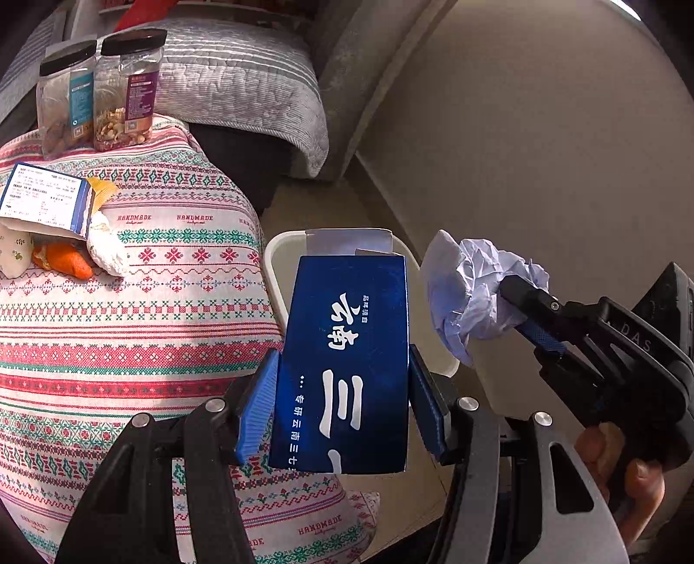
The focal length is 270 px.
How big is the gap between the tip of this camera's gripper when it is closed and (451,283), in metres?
0.073

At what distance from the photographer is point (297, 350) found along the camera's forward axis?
0.110 metres

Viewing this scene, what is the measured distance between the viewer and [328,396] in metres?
0.098

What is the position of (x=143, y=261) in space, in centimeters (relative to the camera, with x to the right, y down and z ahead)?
(-18.6, -2.4, 20.0)

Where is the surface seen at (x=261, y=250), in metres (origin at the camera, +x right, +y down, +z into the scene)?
(-0.092, -0.042, 0.299)

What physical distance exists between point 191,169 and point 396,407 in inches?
12.99

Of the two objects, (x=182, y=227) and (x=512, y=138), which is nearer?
(x=182, y=227)

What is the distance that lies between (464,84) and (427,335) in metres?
0.618

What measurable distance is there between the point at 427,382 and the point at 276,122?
417mm

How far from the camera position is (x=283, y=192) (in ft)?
2.343

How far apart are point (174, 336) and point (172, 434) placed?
0.148 metres

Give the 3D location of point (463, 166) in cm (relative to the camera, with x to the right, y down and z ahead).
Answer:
(29.4, -29.1, 55.0)

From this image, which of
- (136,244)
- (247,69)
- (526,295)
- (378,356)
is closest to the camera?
(378,356)

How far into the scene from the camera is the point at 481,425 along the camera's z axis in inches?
2.45

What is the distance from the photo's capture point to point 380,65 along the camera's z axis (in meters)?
0.459

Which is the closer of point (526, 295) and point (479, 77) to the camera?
point (526, 295)

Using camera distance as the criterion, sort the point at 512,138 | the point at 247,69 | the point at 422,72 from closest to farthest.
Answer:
the point at 247,69 < the point at 512,138 < the point at 422,72

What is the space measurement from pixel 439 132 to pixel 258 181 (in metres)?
0.472

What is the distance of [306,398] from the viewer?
99 millimetres

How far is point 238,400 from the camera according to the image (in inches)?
3.03

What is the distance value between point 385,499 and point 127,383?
0.517 m

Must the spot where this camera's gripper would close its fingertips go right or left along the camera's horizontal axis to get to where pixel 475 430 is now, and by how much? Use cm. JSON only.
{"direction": "right", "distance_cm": 3.8}

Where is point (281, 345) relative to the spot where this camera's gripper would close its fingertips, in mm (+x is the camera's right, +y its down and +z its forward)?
(-53, 17, 101)

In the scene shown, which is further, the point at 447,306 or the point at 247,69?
the point at 247,69

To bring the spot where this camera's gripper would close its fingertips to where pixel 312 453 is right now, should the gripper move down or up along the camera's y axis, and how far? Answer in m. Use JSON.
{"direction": "down", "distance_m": 0.028}

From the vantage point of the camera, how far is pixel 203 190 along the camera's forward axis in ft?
0.893

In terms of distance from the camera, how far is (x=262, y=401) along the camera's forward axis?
0.085 meters
